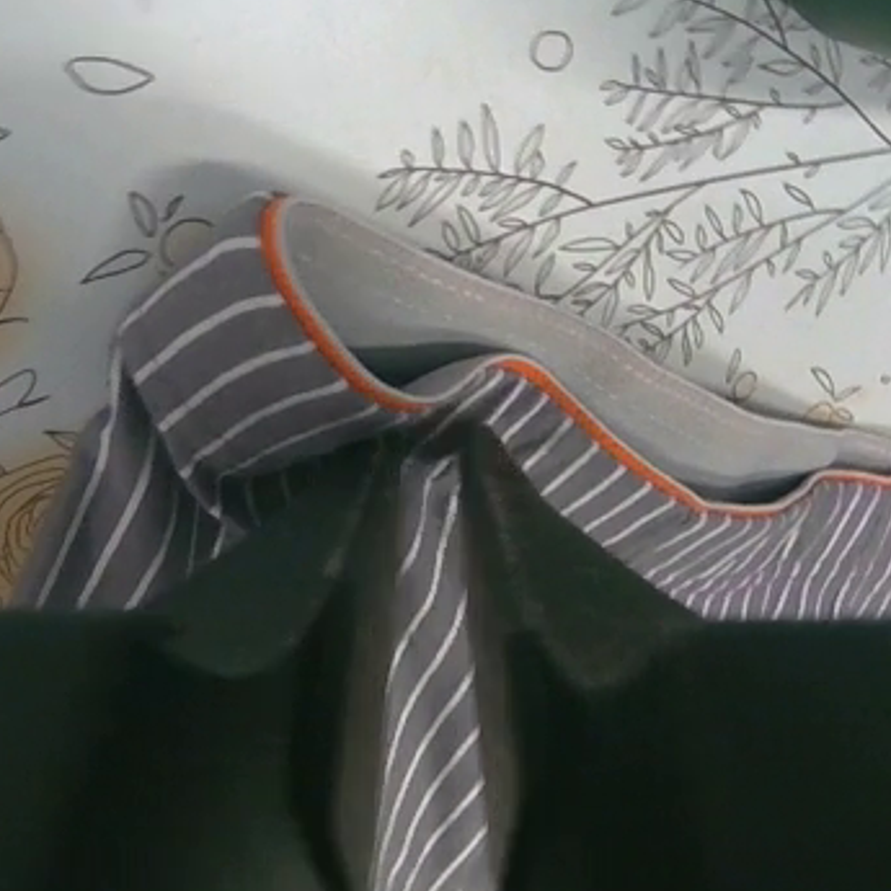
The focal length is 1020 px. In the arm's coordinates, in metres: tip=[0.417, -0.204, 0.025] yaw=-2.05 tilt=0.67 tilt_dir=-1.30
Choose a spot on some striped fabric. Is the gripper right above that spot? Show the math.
Striped fabric: pixel (236, 386)
Where the gripper would land: (427, 441)
Gap right in the image ≈ -0.027 m
Gap up in the image ≈ 0.015 m
Image right, in the arm's axes = (cos(yaw), sin(yaw)) = (cos(-2.05), sin(-2.05)) = (-0.461, -0.887)
Image up, in the arm's axes = (-sin(yaw), cos(yaw)) = (0.887, -0.461)
Move = gap right × image right + gap up × image up = -0.027 × (-0.461, -0.887) + 0.015 × (0.887, -0.461) = (0.026, 0.017) m
Goal = tip + move = (0.417, -0.204) + (0.026, 0.017) = (0.443, -0.187) m
Distance to move = √(0.026² + 0.017²) = 0.031 m
Lined up (within 0.02 m)? 0.031 ≥ 0.02, so no
